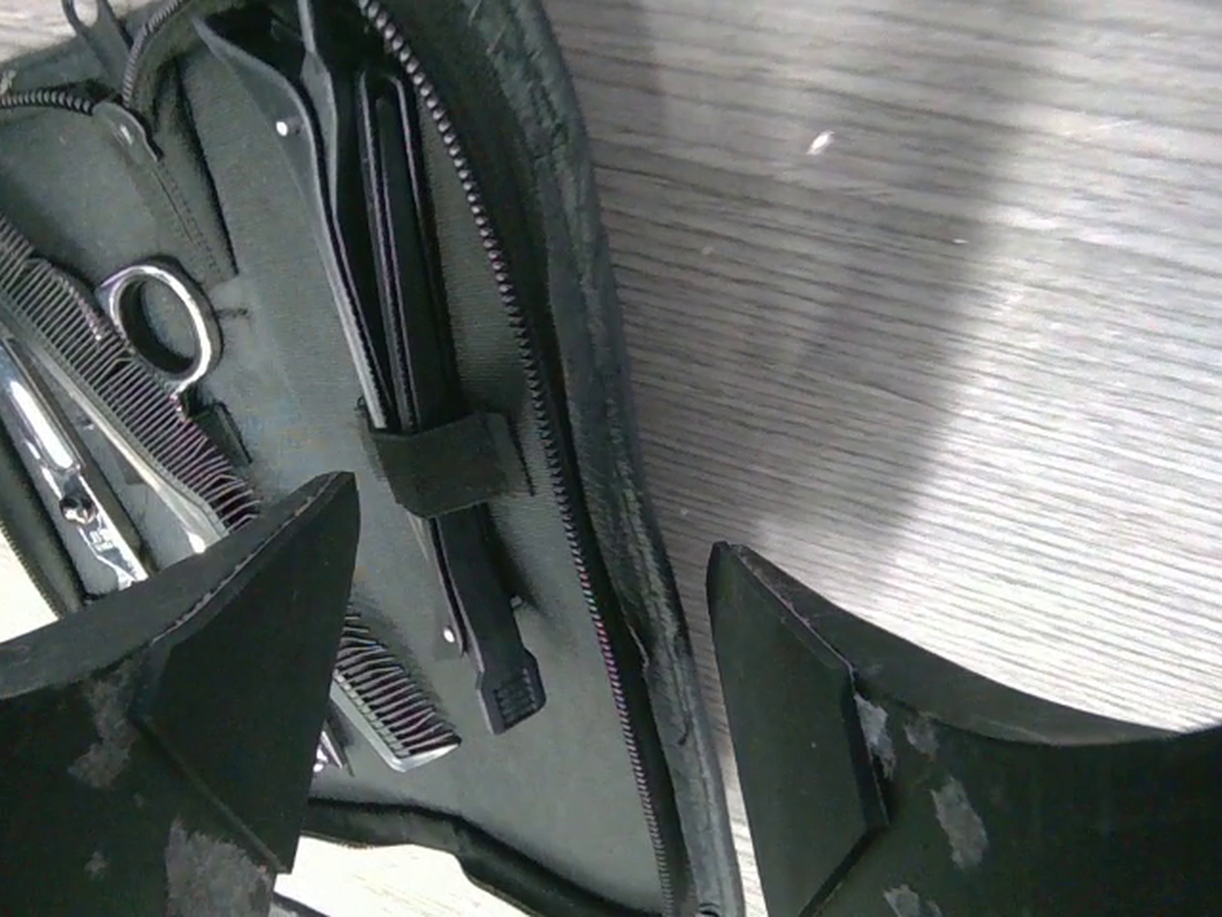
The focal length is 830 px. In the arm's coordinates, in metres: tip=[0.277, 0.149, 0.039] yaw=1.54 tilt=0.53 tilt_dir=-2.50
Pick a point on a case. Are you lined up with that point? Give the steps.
Case: at (594, 480)
Spot straight below the gripper: (524, 553)
Error right in the image: about 0.015 m
Error up in the image: about 0.023 m
Image right, in the arm's axes = (cos(yaw), sin(yaw)) = (cos(1.54), sin(1.54)) = (0.031, 1.000)
Image up, in the arm's axes = (-sin(yaw), cos(yaw)) = (-1.000, 0.031)
Move = error right * image right + error up * image up = 0.015 * (0.031, 1.000) + 0.023 * (-1.000, 0.031) = (-0.023, 0.016) m
Goal = tip + move = (0.277, 0.149) + (-0.023, 0.016) = (0.254, 0.165) m
Length of the move = sqrt((-0.023)^2 + 0.016^2) = 0.028 m
Lined up (within 0.02 m)? 0.028 >= 0.02, so no
